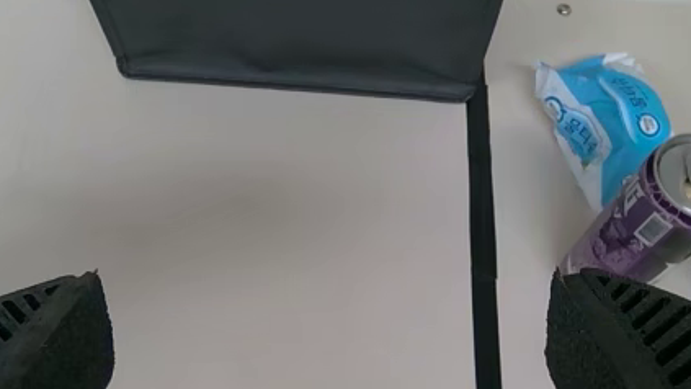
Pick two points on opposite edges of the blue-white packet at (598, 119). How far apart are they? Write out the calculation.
Real span ≈ 7.8 cm
Endpoints: (558, 141), (654, 91)
Apparent span = √((654 - 558)² + (141 - 91)²) = 108 px
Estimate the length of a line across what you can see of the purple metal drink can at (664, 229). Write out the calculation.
Real span ≈ 5.2 cm
Endpoints: (623, 188), (690, 255)
Apparent span = √((690 - 623)² + (255 - 188)²) = 95 px
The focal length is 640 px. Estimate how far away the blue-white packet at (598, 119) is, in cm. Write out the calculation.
Depth = focal length × real span / apparent span = 640 × 7.8 / 108 = 46.2 cm
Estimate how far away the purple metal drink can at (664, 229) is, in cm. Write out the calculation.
Depth = focal length × real span / apparent span = 640 × 5.2 / 95 = 35.0 cm
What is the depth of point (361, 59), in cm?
49.6
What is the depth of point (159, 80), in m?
0.522
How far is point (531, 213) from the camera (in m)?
0.498
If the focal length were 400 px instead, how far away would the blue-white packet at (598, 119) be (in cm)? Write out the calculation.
Depth = focal length × real span / apparent span = 400 × 7.8 / 108 = 28.9 cm
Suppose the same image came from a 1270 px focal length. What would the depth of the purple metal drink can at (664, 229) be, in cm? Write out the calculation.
Depth = focal length × real span / apparent span = 1270 × 5.2 / 95 = 69.5 cm
